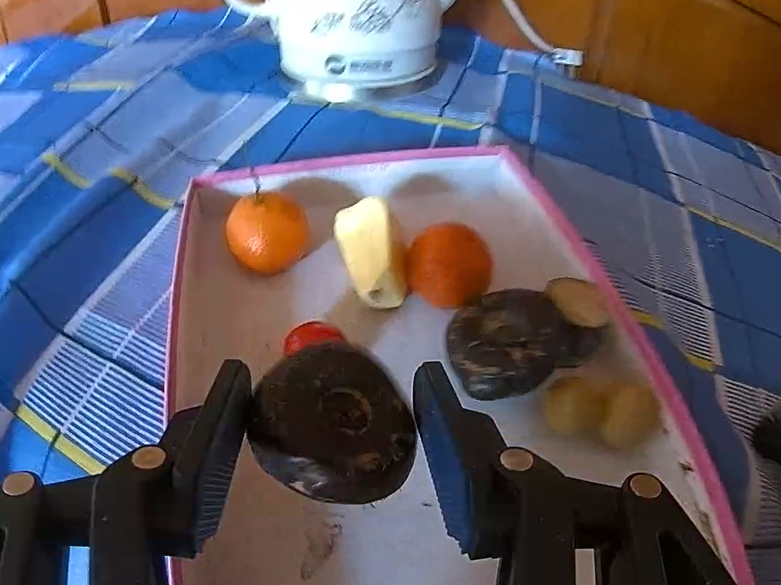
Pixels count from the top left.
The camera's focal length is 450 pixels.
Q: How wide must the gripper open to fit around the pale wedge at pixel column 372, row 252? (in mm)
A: 29 mm
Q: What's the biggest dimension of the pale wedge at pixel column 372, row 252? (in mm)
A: 52 mm
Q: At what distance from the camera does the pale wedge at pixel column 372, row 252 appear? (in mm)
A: 193 mm
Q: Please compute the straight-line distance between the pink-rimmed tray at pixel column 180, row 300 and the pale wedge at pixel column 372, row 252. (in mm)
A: 85 mm
